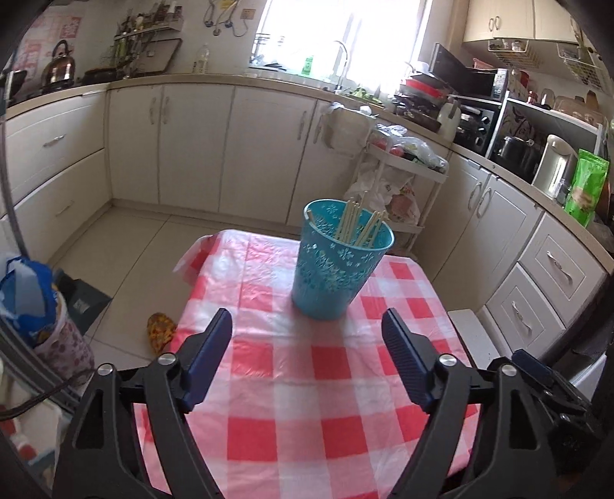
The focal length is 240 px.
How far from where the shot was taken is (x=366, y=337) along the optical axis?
35.9cm

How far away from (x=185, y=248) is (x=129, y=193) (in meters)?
0.546

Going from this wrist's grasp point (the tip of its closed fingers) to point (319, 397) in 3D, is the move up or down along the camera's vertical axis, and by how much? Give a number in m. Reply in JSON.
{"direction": "down", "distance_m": 0.154}

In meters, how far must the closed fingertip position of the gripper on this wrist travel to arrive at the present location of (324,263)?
0.171

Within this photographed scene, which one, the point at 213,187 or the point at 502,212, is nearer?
the point at 502,212

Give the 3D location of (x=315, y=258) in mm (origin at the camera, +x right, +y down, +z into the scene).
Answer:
(13, 11, 304)

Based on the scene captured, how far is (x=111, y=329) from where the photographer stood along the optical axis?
0.587 m

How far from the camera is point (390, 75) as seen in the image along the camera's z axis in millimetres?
1230

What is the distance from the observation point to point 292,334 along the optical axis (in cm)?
33.4

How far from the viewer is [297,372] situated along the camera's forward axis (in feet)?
0.935

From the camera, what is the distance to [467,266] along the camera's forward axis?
2.805 ft

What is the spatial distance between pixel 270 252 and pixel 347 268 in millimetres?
220

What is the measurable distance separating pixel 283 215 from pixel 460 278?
93.2cm

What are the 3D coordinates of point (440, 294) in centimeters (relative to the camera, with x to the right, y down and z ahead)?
(65.9, 21.7, 100.6)

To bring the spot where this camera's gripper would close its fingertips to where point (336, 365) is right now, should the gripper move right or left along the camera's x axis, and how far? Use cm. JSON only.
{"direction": "right", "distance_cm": 4.5}

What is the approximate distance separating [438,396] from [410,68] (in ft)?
5.751

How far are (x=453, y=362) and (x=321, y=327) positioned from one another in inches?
11.99

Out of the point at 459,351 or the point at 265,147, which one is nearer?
the point at 459,351

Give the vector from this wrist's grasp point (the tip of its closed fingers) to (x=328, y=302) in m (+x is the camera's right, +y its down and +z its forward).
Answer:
(0.034, 0.043, 0.211)

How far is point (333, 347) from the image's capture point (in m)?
0.333

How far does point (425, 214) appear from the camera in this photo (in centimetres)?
102.7

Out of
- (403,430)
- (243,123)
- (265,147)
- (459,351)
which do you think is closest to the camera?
(403,430)

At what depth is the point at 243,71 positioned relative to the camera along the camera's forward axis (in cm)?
115.8

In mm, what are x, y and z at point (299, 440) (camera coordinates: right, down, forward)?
(-7, 218, 205)

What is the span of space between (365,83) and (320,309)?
5.293 ft

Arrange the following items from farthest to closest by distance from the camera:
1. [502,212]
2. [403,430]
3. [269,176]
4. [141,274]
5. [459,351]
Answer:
[269,176]
[141,274]
[502,212]
[459,351]
[403,430]

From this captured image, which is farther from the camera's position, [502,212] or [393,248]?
[393,248]
